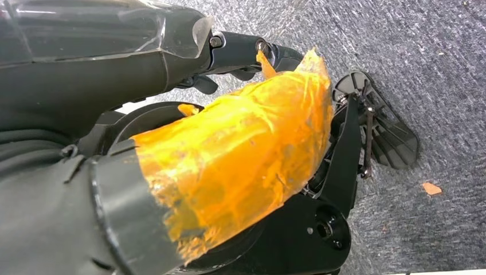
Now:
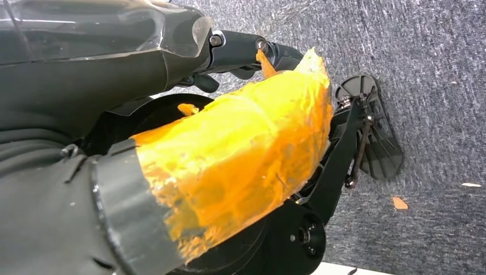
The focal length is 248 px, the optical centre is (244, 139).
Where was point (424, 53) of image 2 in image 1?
[403, 36]
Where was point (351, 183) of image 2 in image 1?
[365, 172]
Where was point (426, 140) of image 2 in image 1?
[435, 116]
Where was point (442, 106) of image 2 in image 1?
[438, 79]
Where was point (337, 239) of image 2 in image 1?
[379, 245]
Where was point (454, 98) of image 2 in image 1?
[447, 68]
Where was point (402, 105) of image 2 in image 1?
[399, 90]
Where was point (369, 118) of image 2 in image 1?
[370, 109]
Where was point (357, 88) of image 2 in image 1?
[351, 85]
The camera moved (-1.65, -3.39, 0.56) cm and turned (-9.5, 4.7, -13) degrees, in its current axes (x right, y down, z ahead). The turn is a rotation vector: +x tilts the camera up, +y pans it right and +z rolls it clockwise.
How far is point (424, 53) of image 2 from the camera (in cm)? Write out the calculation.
Match in image 1: (403, 36)
Lens distortion: small
With the camera's turn undone = (403, 36) rotated by (9.5, -4.7, 13) degrees = (410, 30)
Parallax in y = 30 - 53 = -23 px
Pixels from centre = 30 - 139 = -109 px
Depth = (focal length * move down - pixels from centre * move ahead) / parallax = (248 * (-3.39) - (-109) * 0.56) / (-23) = (-840.72 - (-61.04)) / (-23) = -779.68 / (-23) = 33.9 cm
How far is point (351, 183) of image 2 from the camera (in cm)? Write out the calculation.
Match in image 1: (365, 172)
Lens distortion: small
With the camera's turn undone = (365, 172) rotated by (9.5, -4.7, 13) degrees = (334, 153)
Parallax in y = 153 - 183 = -30 px
Pixels from centre = 153 - 139 = 14 px
Depth = (focal length * move down - pixels from centre * move ahead) / parallax = (248 * (-3.39) - 14 * 0.56) / (-30) = (-840.72 - 7.84) / (-30) = -848.56 / (-30) = 28.3 cm
